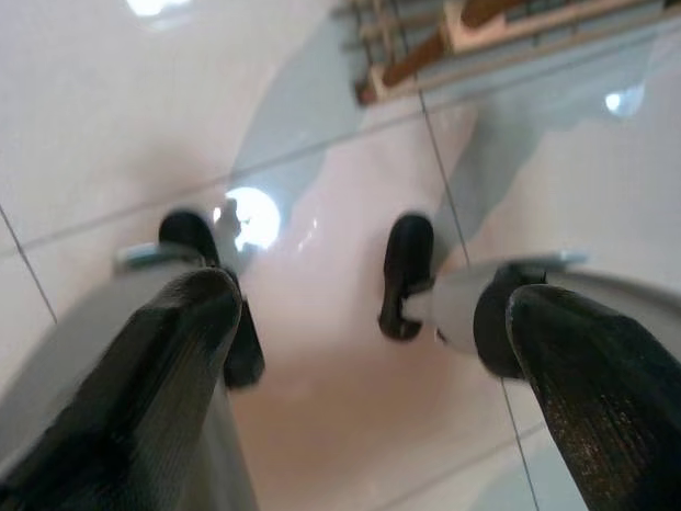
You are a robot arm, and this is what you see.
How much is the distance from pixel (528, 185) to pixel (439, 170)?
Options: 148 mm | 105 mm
148 mm
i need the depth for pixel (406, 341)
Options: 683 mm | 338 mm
683 mm
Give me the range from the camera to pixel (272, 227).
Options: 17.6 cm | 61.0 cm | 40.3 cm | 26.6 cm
61.0 cm
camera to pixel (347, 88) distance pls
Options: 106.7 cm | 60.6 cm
60.6 cm
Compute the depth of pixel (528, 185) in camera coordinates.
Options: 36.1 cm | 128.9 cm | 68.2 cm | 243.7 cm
68.2 cm
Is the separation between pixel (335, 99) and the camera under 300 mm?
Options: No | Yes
No
